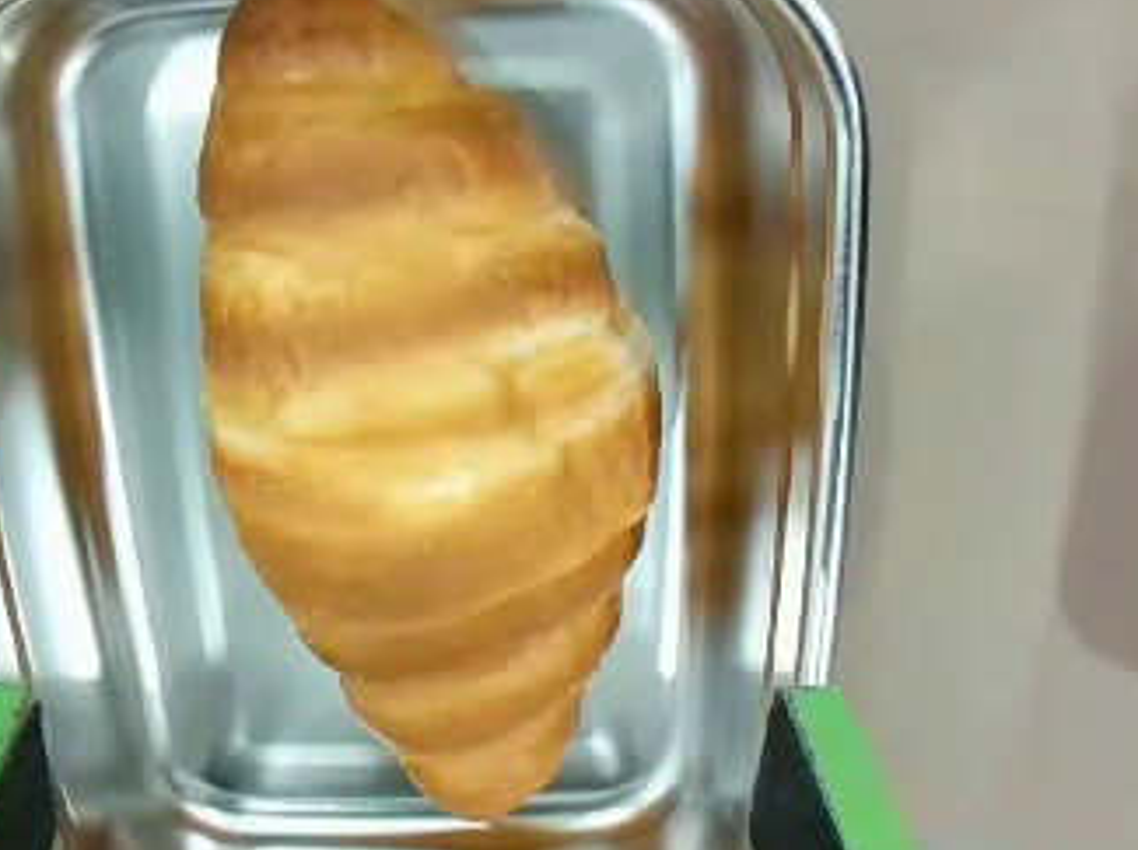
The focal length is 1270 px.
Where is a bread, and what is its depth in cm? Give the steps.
Location: (425, 435)
Opposite edges: (204, 397), (656, 397)
Size in the image = 656 − 204 = 452 px
Real size ≈ 6.6 cm
Depth = focal length × real size / size in the image = 1270 × 6.6 / 452 = 18.5 cm
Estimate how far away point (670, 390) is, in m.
0.21
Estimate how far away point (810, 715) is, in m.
0.12
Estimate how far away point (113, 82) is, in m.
0.20
